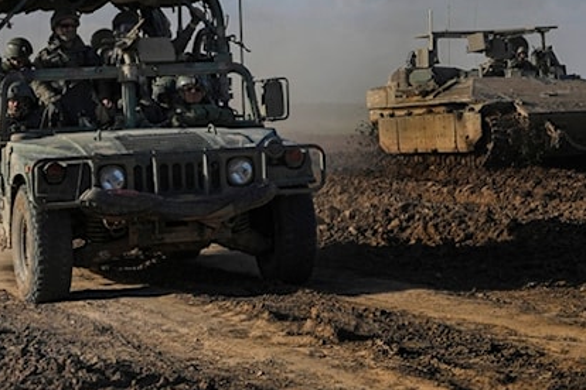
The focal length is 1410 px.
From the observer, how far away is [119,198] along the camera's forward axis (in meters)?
9.36

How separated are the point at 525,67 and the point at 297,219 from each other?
1451 centimetres

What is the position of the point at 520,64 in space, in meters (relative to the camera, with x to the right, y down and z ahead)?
(3.89, -2.24, 23.95)

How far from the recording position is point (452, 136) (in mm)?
22056

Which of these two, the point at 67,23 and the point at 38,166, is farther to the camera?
the point at 67,23

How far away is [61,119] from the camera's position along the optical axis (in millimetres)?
10927

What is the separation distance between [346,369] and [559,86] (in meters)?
15.7

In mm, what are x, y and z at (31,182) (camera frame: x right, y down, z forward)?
(-1732, -82, 9396)

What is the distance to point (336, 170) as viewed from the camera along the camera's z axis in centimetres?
2319

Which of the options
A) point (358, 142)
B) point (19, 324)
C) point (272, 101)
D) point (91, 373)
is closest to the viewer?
point (91, 373)

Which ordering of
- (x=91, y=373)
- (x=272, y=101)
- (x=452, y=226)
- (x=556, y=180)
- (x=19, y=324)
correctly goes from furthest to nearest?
(x=556, y=180), (x=452, y=226), (x=272, y=101), (x=19, y=324), (x=91, y=373)

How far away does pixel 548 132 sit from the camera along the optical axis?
20.9m

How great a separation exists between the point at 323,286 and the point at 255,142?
1318mm

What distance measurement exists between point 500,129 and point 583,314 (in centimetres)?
1196

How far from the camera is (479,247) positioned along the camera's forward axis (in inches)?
488

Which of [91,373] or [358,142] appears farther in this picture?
[358,142]

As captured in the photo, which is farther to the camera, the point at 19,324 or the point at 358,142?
the point at 358,142

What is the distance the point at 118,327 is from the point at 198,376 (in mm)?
1652

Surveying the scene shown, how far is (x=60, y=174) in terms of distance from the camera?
9412 mm

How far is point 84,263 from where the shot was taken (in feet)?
34.7

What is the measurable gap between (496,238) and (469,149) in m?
8.74

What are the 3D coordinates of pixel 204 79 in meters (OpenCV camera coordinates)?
(-0.70, -0.92, 11.21)

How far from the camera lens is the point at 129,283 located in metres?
10.8
